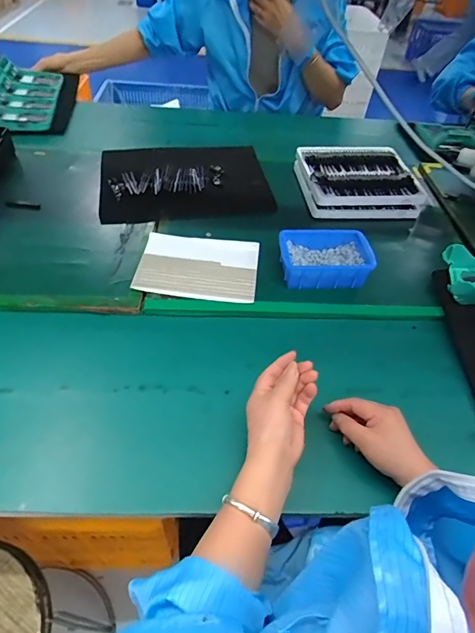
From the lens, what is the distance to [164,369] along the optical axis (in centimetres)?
56.5

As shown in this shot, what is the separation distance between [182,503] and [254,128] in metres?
1.021

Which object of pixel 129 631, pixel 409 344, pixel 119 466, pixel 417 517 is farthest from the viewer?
pixel 409 344

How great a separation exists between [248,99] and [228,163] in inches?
18.58

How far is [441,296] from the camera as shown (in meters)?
0.668

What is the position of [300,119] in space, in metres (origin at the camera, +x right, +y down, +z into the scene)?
(0.185, -0.577, 1.165)

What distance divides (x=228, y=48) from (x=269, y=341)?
0.970 metres

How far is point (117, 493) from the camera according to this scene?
18.04 inches

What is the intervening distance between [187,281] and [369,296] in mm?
303

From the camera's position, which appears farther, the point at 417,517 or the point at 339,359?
the point at 339,359

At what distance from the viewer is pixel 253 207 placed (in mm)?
801

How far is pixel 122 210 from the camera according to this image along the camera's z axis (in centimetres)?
75.7

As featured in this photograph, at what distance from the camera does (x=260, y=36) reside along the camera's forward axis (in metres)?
1.050

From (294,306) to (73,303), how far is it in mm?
343

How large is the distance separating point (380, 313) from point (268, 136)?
0.699 m

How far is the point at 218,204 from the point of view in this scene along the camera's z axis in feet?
2.551

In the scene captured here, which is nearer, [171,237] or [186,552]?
[186,552]

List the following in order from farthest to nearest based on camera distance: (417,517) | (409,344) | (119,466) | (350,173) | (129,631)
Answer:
(350,173) → (409,344) → (119,466) → (417,517) → (129,631)

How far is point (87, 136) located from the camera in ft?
3.333

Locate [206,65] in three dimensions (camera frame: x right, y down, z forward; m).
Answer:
(-0.095, -0.763, 1.207)

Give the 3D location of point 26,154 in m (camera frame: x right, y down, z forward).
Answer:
(-0.464, -0.357, 0.875)

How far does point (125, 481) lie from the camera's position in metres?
0.468

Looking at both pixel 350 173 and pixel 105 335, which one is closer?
pixel 105 335
